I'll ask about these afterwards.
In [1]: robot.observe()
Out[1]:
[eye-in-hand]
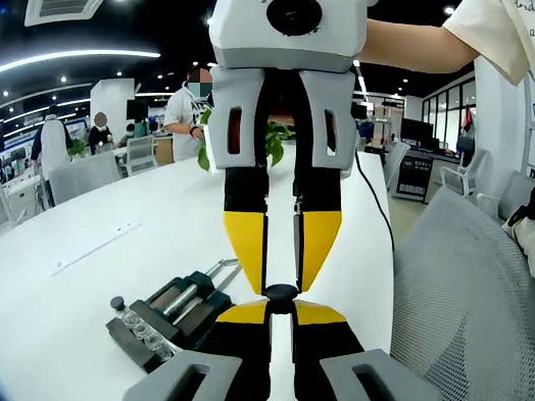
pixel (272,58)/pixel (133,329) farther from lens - Pixel (133,329)
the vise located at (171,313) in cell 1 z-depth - 8.2 inches
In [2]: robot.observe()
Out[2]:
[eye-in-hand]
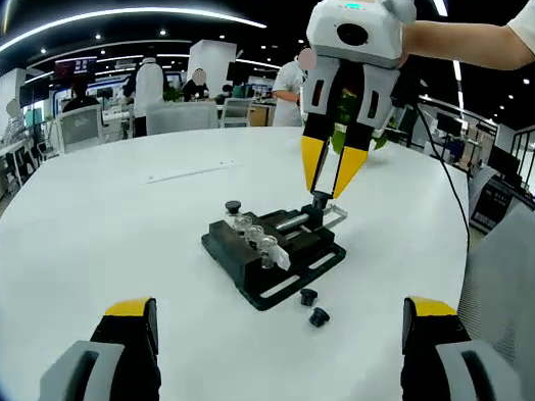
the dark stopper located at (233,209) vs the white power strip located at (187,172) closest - The dark stopper
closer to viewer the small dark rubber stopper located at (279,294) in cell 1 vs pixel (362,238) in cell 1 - The small dark rubber stopper located at (279,294) in cell 1
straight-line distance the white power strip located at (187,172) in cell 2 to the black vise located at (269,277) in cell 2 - 15.1 inches
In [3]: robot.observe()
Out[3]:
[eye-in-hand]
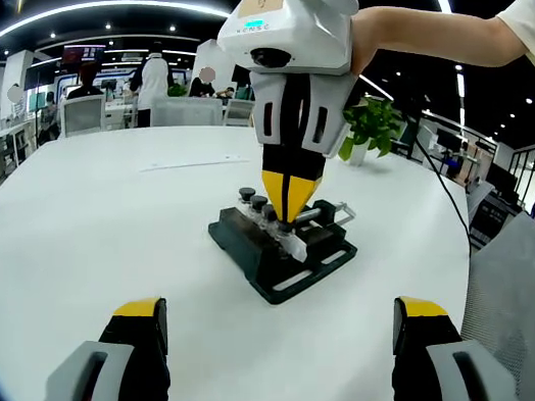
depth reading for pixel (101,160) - 17.4 inches
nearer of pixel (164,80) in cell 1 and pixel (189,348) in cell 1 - Pixel (189,348) in cell 1
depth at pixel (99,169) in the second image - 20.2 inches
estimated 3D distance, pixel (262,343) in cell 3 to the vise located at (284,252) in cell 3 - 3.5 inches
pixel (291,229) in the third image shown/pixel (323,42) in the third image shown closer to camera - Pixel (323,42) in the third image shown
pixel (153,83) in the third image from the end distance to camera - 179.2 inches
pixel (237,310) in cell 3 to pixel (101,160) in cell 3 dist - 21.1 inches
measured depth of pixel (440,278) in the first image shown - 8.4 inches
